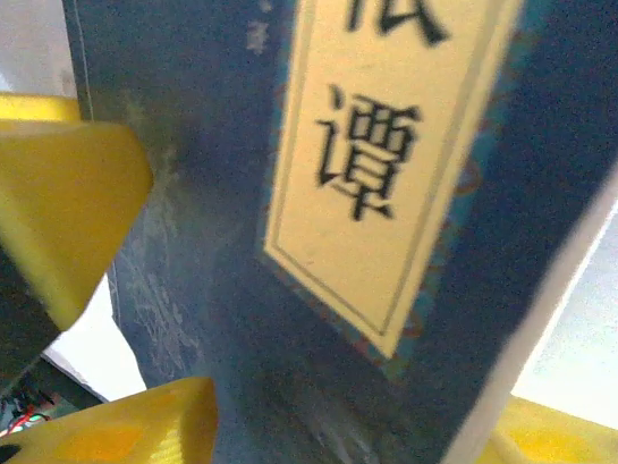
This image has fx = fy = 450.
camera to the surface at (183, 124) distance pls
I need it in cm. 9.4
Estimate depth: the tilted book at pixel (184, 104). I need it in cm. 9.1
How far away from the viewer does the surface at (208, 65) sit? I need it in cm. 8.2
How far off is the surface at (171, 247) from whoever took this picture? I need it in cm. 11.2
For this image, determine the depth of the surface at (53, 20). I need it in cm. 13.0
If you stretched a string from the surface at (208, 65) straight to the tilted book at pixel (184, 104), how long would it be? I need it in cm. 1.2
